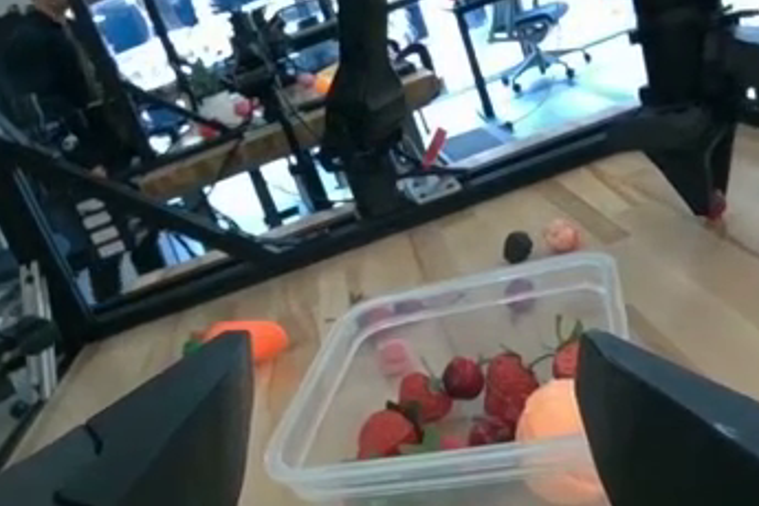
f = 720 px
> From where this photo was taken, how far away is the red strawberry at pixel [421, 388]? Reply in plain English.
It's 0.410 metres away.
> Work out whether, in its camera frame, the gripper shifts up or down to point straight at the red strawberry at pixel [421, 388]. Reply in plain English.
Down, in its own frame.
